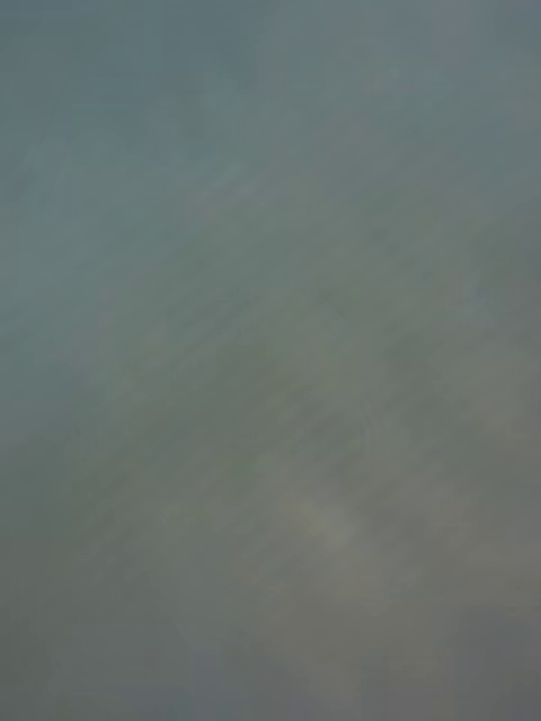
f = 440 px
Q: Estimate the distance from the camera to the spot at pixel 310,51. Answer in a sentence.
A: That's 10.5 cm.
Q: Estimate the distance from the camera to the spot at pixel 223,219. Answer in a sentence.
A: That's 11.0 cm.
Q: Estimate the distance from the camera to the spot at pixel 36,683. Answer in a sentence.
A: That's 12.6 cm.
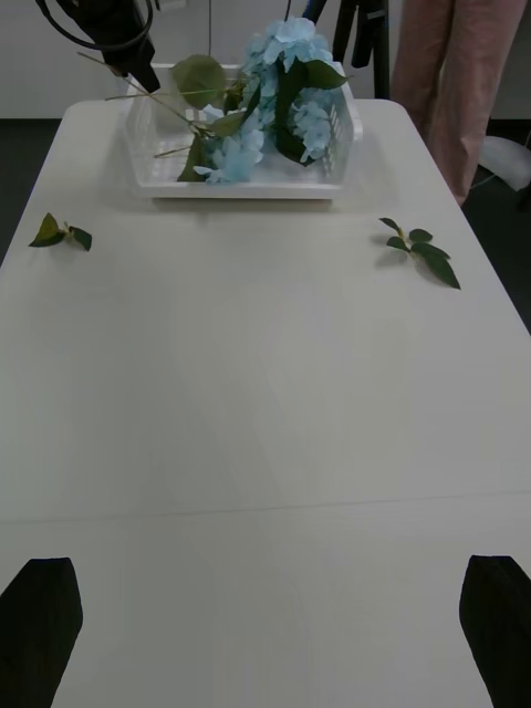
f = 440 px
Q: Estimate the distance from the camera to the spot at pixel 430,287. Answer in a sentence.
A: That's 62.4 cm.
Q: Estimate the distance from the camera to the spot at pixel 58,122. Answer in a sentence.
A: That's 239.0 cm.
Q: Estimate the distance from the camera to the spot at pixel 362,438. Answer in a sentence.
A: That's 47.9 cm.
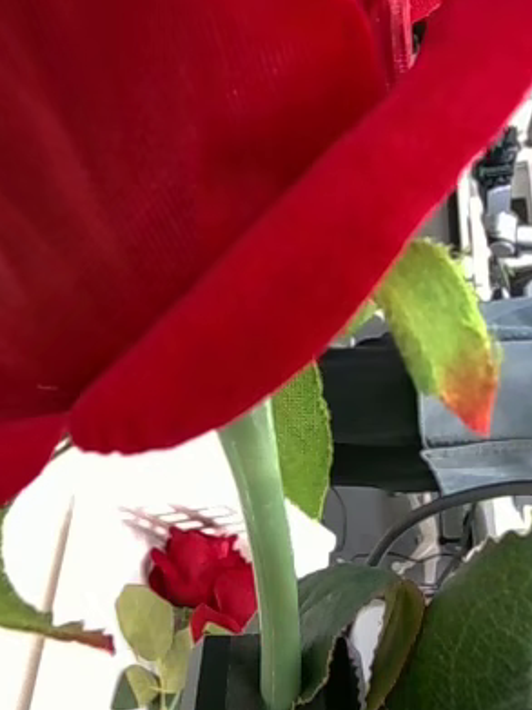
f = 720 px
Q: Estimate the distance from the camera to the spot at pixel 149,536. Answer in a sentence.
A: That's 63.0 cm.
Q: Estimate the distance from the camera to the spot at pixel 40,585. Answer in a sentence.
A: That's 52.8 cm.
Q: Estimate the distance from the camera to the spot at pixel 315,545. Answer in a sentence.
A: That's 70.2 cm.
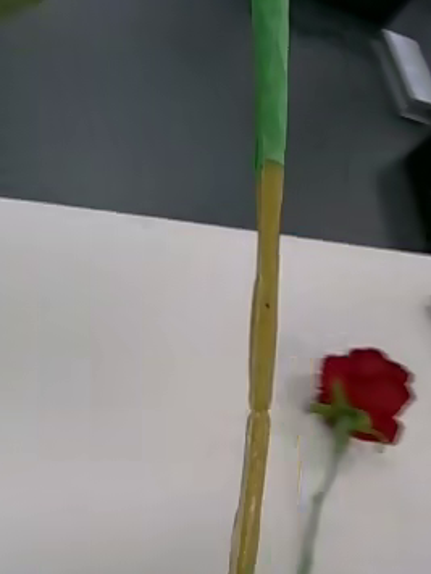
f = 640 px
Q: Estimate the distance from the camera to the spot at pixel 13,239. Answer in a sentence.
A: That's 50.4 cm.
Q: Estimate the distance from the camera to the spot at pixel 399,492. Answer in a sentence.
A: That's 59.3 cm.
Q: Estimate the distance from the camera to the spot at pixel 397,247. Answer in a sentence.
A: That's 223.4 cm.
